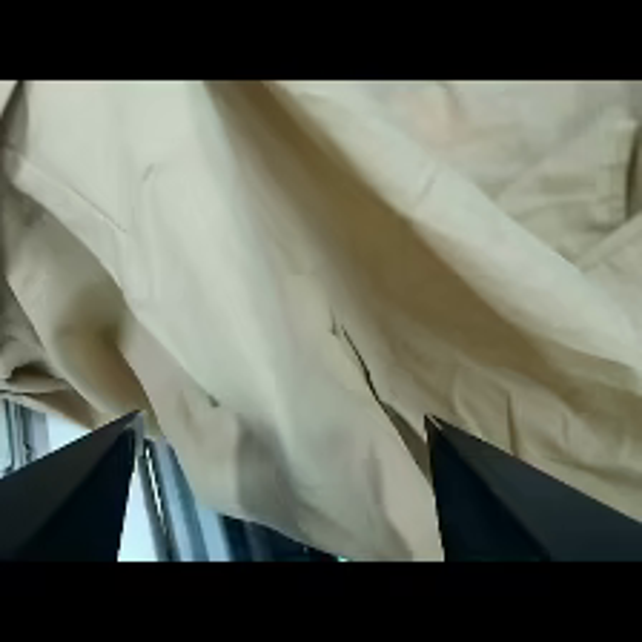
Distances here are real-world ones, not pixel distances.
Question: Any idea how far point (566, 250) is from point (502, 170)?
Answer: 8 centimetres

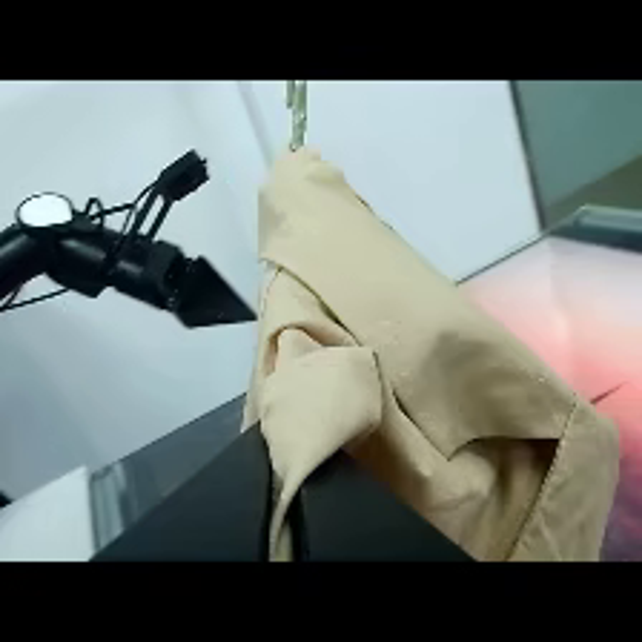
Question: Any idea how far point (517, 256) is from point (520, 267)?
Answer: 7 centimetres

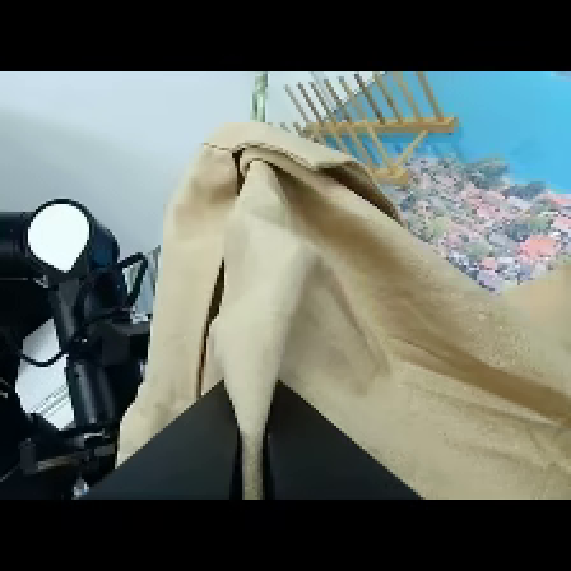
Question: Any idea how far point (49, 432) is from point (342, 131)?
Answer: 68 centimetres

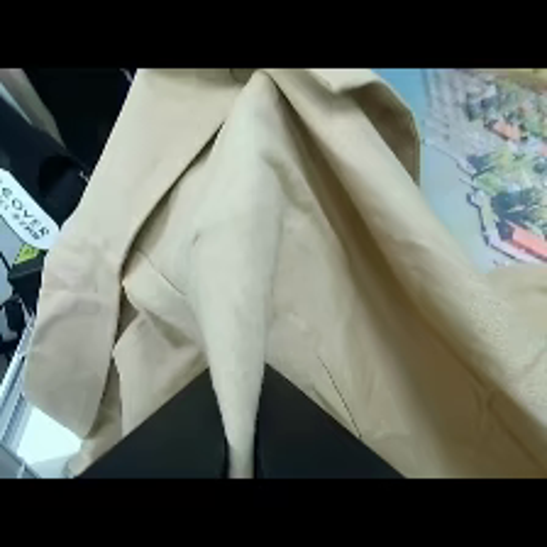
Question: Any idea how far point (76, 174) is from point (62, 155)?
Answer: 3 centimetres

